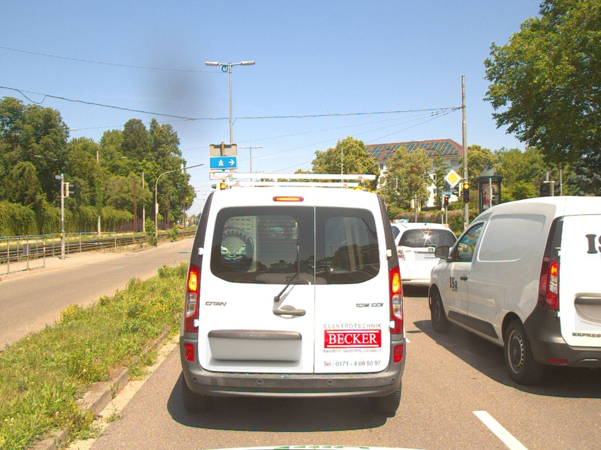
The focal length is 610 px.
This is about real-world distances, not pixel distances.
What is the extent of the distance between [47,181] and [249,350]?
2673 inches

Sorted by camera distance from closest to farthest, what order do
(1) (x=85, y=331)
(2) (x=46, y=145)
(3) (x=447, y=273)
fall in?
(1) (x=85, y=331) < (3) (x=447, y=273) < (2) (x=46, y=145)

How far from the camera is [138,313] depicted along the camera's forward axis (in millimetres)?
8196

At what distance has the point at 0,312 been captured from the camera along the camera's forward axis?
10.7 metres

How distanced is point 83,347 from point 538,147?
50.5 metres

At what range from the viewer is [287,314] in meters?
4.31

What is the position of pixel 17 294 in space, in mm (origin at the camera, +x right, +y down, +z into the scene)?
(-6337, 1482, 13475)

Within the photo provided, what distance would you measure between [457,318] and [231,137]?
21709 millimetres

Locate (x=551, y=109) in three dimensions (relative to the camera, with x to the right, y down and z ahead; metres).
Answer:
(15.38, -6.73, 37.37)

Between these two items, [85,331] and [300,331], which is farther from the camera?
[85,331]

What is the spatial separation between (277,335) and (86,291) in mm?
10718

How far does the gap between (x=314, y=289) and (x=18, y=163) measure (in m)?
68.7

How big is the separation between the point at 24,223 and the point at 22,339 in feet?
164

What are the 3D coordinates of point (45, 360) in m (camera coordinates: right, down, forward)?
(-2.41, 1.23, 5.71)

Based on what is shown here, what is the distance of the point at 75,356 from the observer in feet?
17.4

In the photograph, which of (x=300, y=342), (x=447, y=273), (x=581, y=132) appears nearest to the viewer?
(x=300, y=342)

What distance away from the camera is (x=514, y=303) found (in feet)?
20.0

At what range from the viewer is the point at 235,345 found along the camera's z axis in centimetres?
429

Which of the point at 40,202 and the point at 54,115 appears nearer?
the point at 40,202

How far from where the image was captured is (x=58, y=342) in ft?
22.2

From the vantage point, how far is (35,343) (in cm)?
676

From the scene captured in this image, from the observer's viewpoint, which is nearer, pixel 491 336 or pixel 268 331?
pixel 268 331

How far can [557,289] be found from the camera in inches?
209
